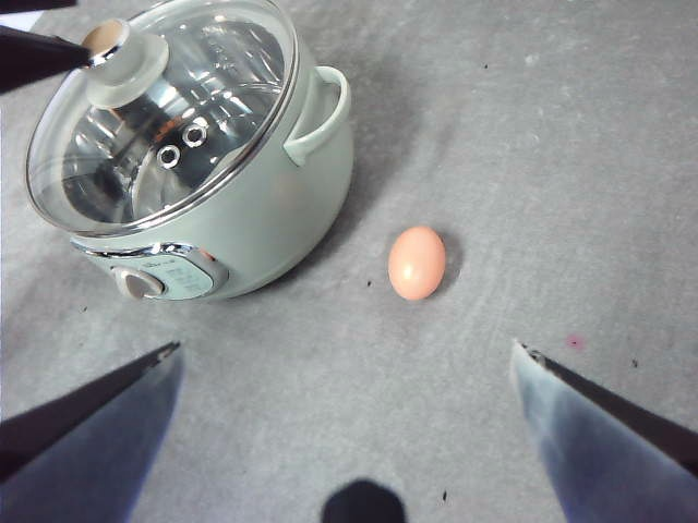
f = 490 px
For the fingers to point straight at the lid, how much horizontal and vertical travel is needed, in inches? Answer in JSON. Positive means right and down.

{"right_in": -6.8, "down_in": -1.1}

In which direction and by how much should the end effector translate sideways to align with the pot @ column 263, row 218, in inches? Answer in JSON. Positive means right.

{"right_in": -2.6}

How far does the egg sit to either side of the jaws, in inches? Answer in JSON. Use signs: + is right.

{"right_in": 1.7}

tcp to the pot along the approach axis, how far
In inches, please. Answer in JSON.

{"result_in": 8.7}

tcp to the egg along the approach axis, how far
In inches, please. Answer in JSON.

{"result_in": 8.4}

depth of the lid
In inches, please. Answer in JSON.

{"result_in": 17.6}

